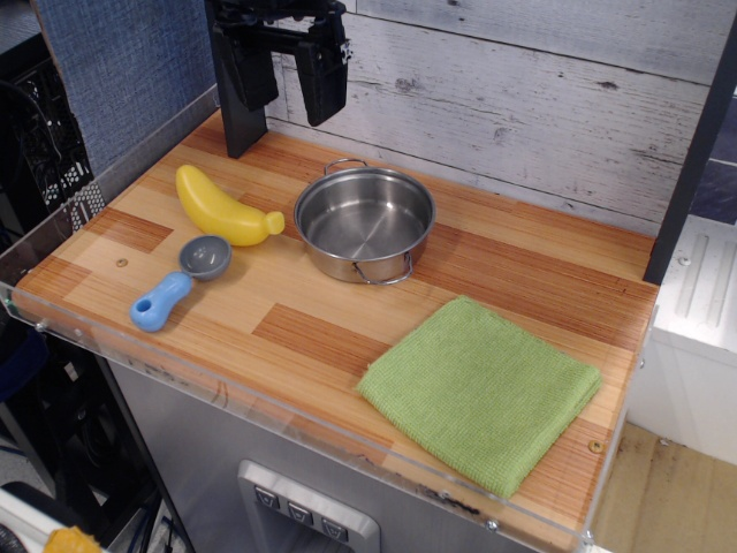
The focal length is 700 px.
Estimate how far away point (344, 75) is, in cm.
40.2
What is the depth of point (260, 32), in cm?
40.6
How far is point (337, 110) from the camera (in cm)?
41.6
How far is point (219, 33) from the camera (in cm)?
41.1
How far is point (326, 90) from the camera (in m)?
0.403
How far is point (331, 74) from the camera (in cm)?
40.2
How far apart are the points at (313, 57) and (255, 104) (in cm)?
7.7
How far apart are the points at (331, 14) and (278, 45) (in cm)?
5.0
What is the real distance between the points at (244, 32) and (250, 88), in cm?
3.4
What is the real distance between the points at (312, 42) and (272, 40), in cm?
3.8
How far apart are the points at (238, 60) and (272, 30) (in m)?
0.028
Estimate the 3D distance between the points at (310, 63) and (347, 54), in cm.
2.1
